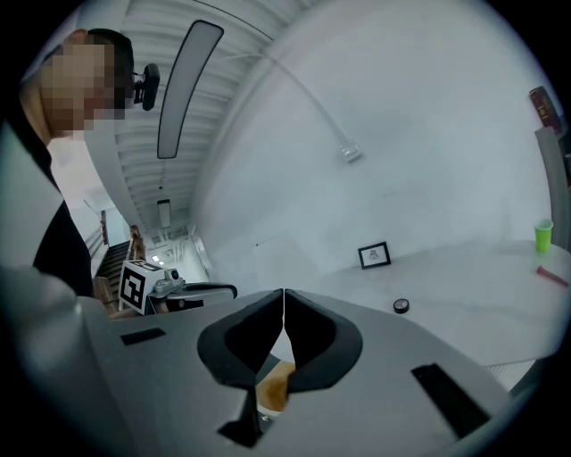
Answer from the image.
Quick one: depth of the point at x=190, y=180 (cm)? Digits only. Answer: 208.1
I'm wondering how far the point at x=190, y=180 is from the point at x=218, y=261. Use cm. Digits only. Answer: 157.2
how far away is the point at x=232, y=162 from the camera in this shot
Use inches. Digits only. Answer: 49.2
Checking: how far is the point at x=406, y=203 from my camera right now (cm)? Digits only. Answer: 47.8
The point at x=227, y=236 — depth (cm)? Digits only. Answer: 169.7
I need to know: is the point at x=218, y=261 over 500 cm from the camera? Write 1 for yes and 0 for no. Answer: 0
